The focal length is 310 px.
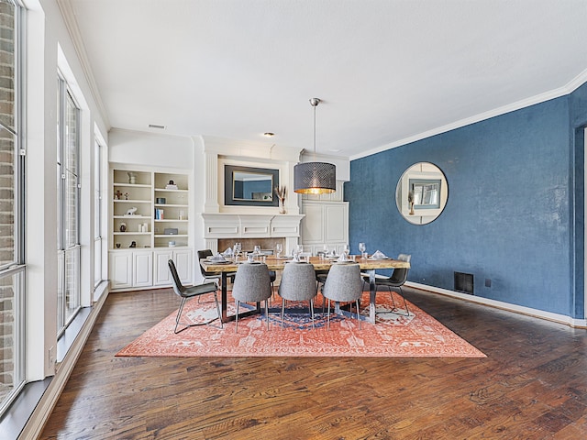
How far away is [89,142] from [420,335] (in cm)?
449

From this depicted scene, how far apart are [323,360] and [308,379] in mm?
370

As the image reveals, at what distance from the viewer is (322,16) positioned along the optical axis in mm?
2576

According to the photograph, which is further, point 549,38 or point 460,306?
point 460,306

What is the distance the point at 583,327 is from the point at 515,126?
2.73 metres

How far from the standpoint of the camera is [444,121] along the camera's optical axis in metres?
5.21

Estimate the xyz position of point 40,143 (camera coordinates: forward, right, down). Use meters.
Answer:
(2.06, -1.67, -0.51)

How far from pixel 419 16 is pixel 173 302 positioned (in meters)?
4.76

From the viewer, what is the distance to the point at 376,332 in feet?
11.7

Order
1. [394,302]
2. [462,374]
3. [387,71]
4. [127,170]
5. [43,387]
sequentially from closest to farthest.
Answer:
[43,387] < [462,374] < [387,71] < [394,302] < [127,170]

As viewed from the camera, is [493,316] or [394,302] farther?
[394,302]

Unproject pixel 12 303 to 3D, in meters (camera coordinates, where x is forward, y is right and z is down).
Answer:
(1.88, -1.69, 0.51)

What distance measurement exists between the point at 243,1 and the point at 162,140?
417 cm

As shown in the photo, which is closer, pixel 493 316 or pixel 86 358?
pixel 86 358

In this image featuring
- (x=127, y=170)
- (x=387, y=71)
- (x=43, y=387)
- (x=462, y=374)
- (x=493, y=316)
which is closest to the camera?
(x=43, y=387)

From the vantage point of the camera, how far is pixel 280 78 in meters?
3.68

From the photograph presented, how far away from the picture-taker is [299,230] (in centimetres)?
727

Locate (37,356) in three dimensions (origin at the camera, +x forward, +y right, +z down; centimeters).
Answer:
(205, -169, 90)

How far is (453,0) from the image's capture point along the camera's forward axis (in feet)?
7.83

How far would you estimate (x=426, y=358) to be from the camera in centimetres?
289

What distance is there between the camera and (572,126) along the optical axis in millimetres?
3844

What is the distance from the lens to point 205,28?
9.04ft

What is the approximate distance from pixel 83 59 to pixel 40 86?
57.0 inches
